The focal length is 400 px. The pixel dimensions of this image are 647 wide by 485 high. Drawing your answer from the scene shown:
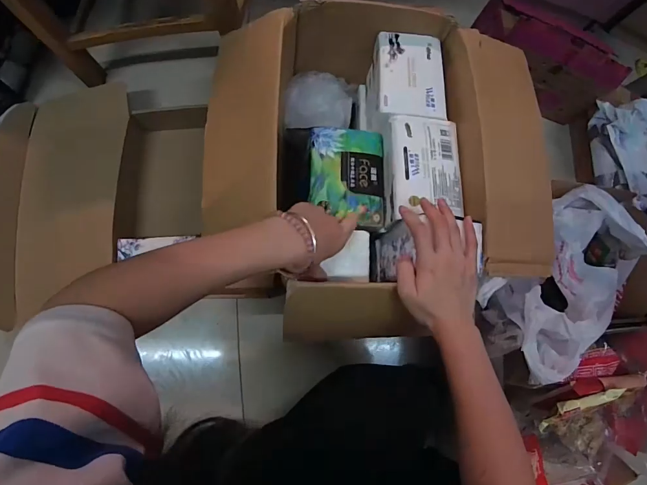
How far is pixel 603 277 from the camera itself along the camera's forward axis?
52.8 cm

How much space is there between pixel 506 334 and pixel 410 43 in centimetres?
42.0

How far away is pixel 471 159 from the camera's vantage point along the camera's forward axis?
18.26 inches

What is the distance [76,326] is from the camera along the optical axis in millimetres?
215

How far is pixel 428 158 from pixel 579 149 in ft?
1.63

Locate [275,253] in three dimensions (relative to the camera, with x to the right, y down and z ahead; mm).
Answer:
(-41, 9, 341)

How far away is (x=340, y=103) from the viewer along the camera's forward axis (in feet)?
1.97

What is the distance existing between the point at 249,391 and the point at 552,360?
48.3cm

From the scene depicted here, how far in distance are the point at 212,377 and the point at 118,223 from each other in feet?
1.00

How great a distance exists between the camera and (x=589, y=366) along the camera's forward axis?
0.45m

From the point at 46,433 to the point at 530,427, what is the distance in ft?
2.10

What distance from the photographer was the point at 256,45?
45.1 centimetres

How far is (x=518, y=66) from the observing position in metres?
0.48

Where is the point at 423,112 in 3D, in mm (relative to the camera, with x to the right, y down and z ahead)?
(125, -171, 485)

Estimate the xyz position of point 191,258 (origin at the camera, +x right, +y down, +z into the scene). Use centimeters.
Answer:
(-10.5, 1.0, 30.5)

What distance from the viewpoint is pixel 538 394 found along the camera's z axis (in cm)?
50.2

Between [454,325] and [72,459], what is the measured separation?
0.35 meters

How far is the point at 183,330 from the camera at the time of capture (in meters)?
0.64
